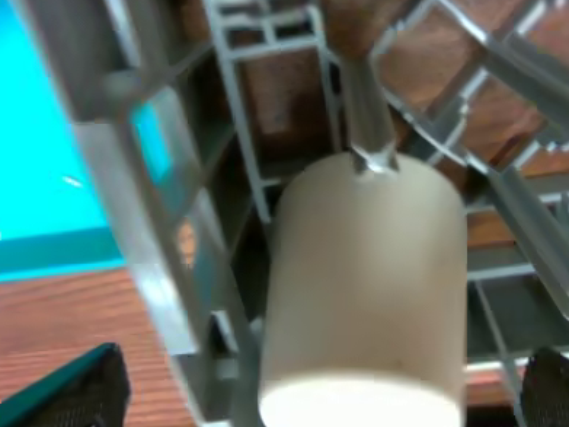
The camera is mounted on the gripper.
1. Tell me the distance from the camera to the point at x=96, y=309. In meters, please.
About 0.259 meters
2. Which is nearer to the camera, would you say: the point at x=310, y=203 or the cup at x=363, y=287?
The cup at x=363, y=287
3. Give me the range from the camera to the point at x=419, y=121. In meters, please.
About 0.177 meters
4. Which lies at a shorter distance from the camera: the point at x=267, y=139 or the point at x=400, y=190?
The point at x=400, y=190
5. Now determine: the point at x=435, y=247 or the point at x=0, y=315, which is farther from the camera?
The point at x=0, y=315
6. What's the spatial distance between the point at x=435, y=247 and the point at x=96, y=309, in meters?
About 0.193 meters
